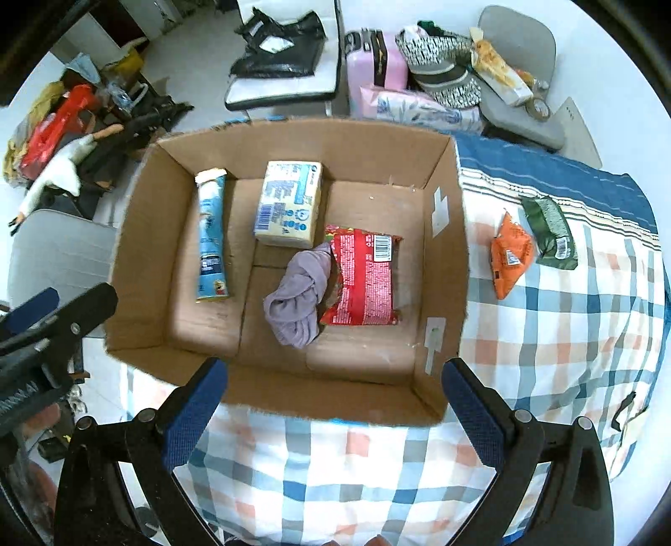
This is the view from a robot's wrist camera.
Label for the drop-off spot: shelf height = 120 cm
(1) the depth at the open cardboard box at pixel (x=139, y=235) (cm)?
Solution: 23.2 cm
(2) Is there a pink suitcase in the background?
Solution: Yes, a pink suitcase stands in the background.
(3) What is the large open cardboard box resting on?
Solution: A checked cloth
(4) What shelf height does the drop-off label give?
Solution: 120 cm
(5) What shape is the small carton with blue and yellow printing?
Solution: Rectangular, like a block
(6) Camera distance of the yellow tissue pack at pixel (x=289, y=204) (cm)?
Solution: 25.6 cm
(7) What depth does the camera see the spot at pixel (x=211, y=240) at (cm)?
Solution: 27.5 cm
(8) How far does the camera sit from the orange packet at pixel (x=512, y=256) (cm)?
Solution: 23.4 cm
